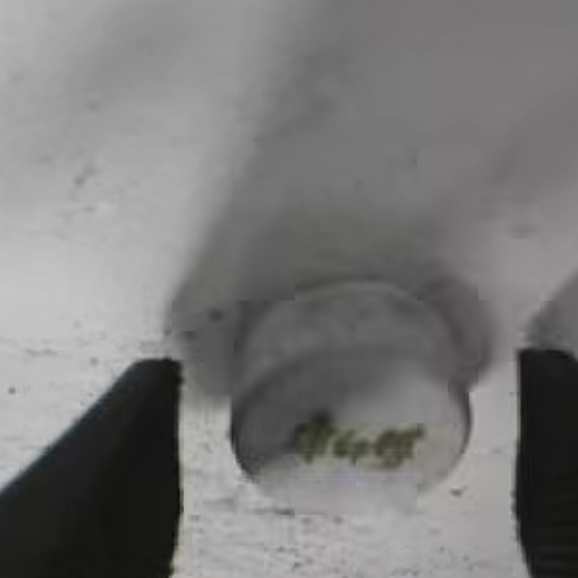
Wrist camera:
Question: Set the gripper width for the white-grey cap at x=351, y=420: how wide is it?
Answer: Probably around 1.1 in.

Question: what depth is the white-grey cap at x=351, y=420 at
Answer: Estimated at 4.0 in.

